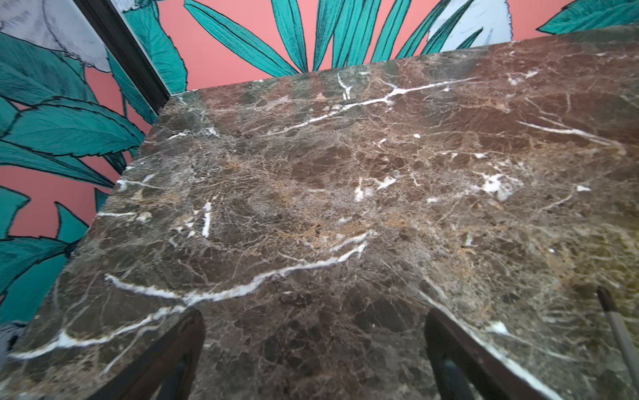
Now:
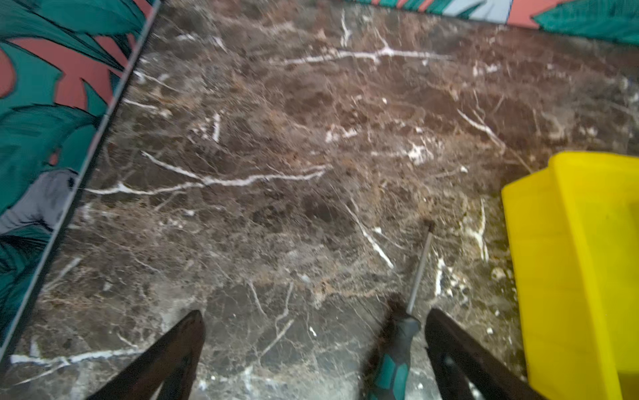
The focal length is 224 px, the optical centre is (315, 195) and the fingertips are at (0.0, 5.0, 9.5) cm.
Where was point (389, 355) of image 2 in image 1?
out of view
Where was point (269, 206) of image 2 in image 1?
[291, 322]
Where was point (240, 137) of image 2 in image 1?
[238, 223]
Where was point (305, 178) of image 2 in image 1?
[339, 260]
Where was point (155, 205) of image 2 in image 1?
[106, 362]
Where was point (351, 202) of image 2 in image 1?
[426, 283]
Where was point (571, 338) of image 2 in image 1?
out of view
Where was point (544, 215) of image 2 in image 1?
out of view
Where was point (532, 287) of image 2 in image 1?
out of view
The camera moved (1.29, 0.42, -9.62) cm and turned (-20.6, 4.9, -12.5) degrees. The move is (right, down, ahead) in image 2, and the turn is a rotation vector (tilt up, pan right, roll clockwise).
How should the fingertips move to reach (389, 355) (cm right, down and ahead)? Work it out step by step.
Same point in image 1: out of view, so can't triangulate
Estimated depth ~ 20.9 cm
Right of the camera ~ 6.9 cm
Down from the camera ~ 14.0 cm
From the fingertips = (right, down, depth) - fingertips = (6.9, 14.0, 20.9) - (0.0, 5.0, 9.5) = (6.9, 9.0, 11.4) cm
If I closed now, would that point be between the fingertips? no
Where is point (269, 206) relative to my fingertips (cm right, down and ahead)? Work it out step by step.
Same point in image 1: (291, 322)
Lens distortion: small, but non-square pixels can throw off triangulation
Estimated depth ~ 26.7 cm
Right of the camera = (x - centre x) * depth / focal length = (269 - 315) * 26.7 / 224 = -5.5 cm
Down from the camera = (y - centre y) * depth / focal length = (206 - 195) * 26.7 / 224 = 1.3 cm
From the fingertips = (right, down, depth) - fingertips = (-5.5, 1.3, 26.7) - (0.0, 5.0, 9.5) = (-5.5, -3.7, 17.2) cm
If I closed now, would that point be between the fingertips? no
